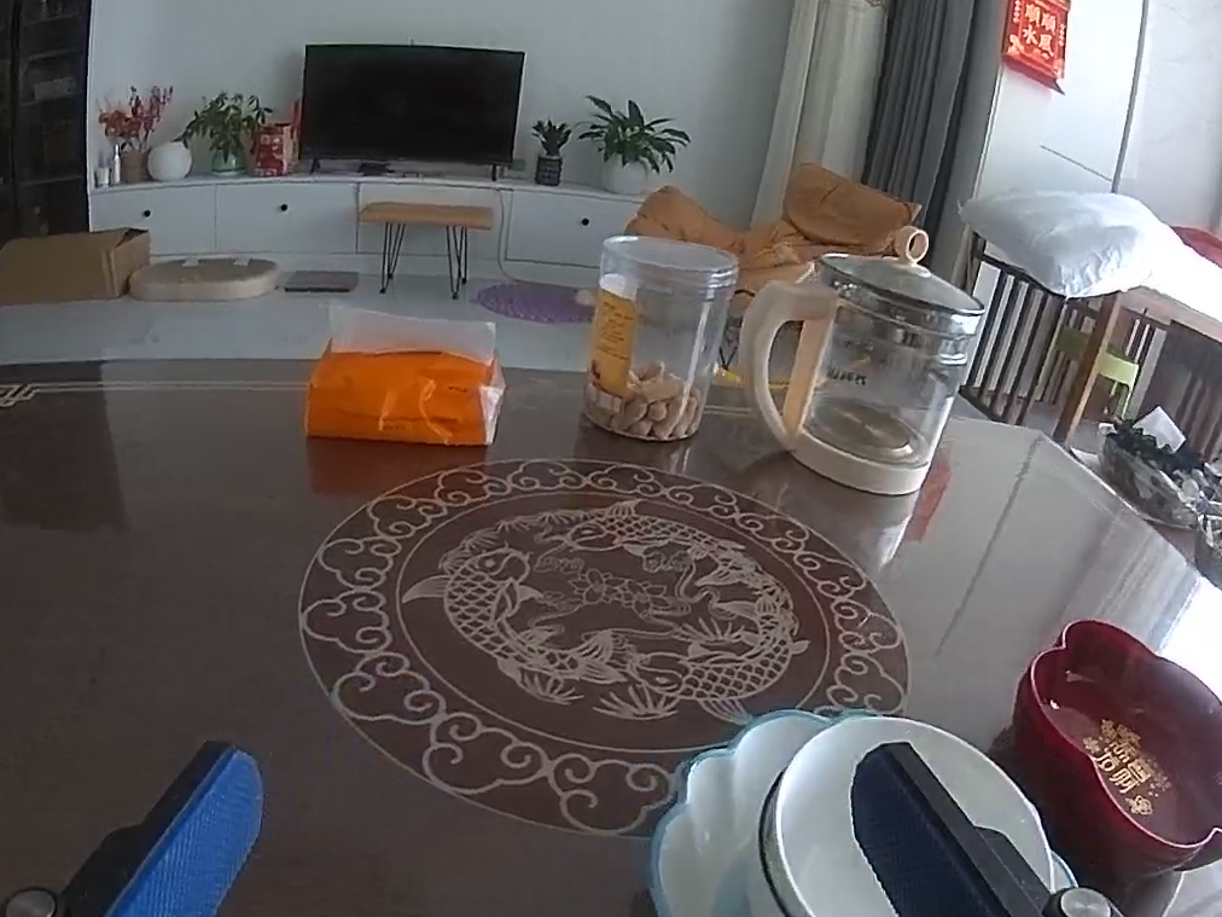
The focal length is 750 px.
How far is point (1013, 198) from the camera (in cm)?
167.6
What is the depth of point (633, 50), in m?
2.420
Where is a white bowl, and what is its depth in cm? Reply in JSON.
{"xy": [820, 828], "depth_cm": 23.4}
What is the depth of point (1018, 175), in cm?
197.8
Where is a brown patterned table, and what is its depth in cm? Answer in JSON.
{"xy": [62, 626], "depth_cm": 33.8}
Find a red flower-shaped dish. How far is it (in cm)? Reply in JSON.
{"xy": [1135, 749], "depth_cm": 32.0}
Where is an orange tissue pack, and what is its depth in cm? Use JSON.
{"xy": [401, 394], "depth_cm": 53.0}
